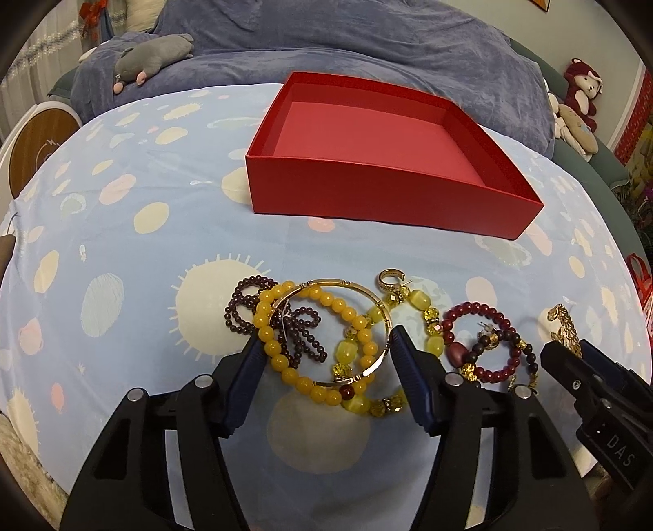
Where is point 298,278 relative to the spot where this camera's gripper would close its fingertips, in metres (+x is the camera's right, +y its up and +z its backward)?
(-0.017, 0.027, -0.019)

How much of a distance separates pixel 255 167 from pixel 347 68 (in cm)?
81.8

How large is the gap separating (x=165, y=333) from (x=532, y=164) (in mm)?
594

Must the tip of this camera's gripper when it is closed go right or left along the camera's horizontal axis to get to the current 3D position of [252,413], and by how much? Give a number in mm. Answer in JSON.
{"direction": "left", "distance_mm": 37}

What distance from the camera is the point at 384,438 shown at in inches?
4.05

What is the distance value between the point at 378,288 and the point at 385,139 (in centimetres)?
19.8

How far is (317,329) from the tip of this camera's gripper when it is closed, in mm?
6

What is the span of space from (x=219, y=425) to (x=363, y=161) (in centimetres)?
23.5

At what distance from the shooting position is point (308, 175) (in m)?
0.146

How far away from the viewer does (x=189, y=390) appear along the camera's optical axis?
0.215 feet

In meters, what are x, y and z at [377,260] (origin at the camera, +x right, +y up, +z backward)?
(0.033, 0.003, -0.164)

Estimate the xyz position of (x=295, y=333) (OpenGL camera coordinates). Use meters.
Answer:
(-0.016, -0.035, -0.126)

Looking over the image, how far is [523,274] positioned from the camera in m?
0.174

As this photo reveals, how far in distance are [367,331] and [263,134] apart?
0.153 metres

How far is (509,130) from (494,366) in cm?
107.8

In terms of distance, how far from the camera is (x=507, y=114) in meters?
0.718

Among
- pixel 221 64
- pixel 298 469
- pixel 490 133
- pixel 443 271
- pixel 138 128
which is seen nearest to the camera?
pixel 298 469

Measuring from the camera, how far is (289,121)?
0.262m

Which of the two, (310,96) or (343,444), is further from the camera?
(310,96)

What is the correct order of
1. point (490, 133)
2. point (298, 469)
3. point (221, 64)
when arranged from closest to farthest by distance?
point (298, 469) < point (490, 133) < point (221, 64)

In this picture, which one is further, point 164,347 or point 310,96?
point 310,96

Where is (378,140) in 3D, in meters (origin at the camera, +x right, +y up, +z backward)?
(0.058, 0.143, -0.259)

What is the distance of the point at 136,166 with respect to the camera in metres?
0.202

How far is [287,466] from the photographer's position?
0.299 feet

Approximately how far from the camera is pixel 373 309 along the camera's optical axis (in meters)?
0.140

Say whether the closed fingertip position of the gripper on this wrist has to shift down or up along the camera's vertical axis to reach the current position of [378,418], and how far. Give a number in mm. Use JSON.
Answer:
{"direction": "down", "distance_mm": 43}
